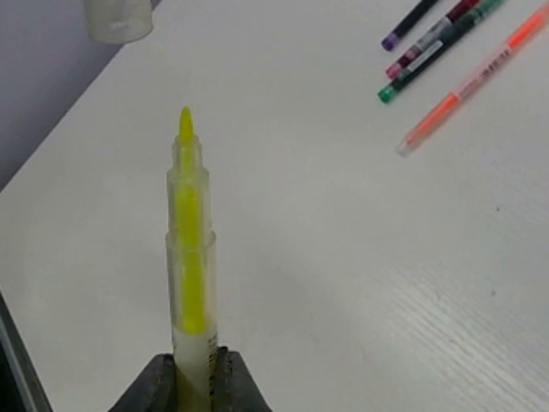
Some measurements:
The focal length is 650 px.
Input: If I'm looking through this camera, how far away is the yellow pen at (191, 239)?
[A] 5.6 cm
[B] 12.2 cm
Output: B
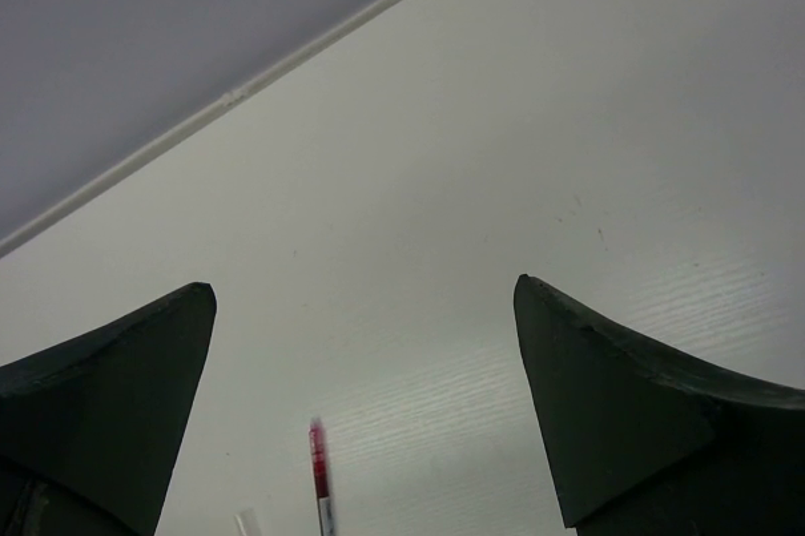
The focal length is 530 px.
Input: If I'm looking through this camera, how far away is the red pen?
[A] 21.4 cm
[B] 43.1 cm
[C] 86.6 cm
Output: B
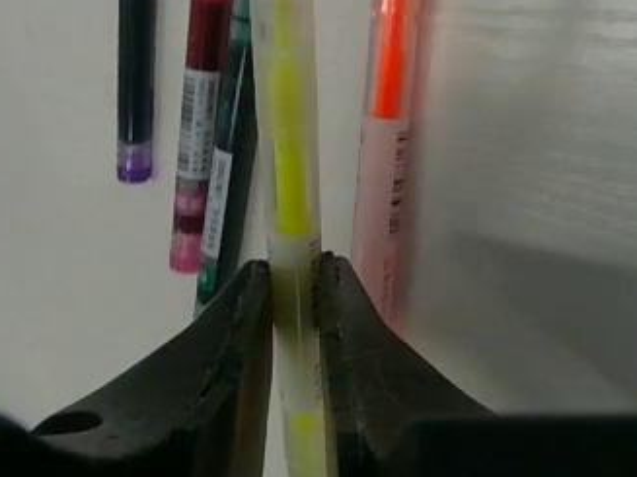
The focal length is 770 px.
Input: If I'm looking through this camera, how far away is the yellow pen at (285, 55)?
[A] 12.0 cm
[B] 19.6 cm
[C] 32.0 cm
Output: A
